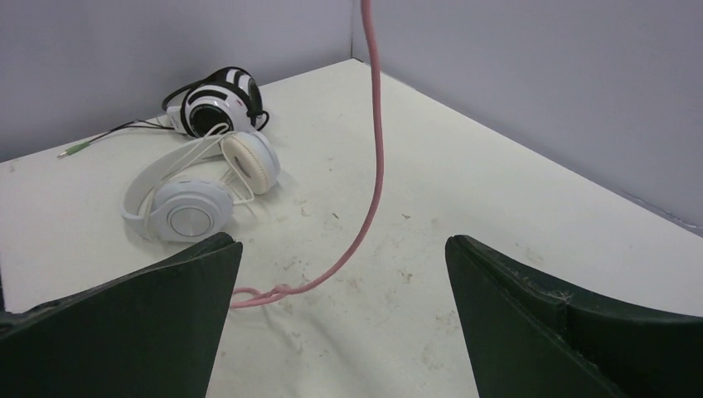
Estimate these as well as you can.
Would a small pan to the left move the black-and-white headphones at <223, 97> closer to the edge of the picture?
(A) yes (B) no
B
If the photo is trimmed a little at a time from the top, which of the black-and-white headphones at <223, 97> or the white headphones at <191, 203> gets cut off first?
(A) the black-and-white headphones (B) the white headphones
A
Is there more horizontal room between the black-and-white headphones at <223, 97> and the right edge of the photo than between it and the left edge?
(A) no (B) yes
B
